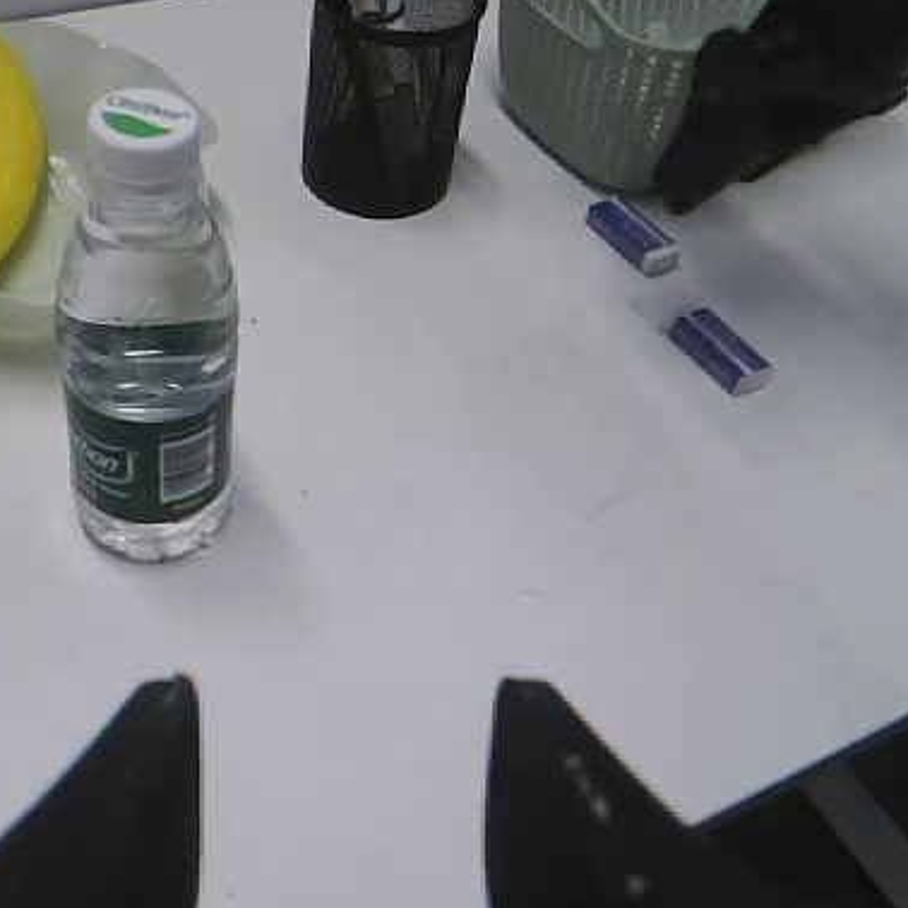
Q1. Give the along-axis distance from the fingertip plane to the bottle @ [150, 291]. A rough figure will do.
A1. Approx. 24 cm.

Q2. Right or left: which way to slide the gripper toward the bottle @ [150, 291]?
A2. Left!

